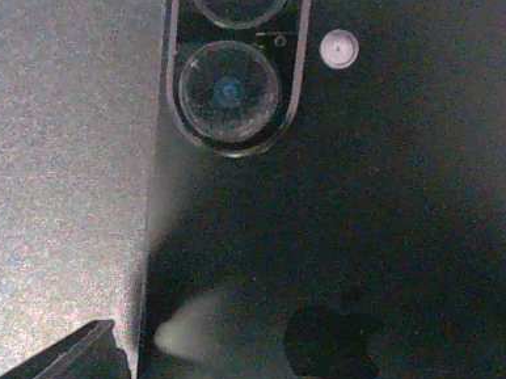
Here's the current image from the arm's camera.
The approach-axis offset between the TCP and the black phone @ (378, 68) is 0.015 meters.
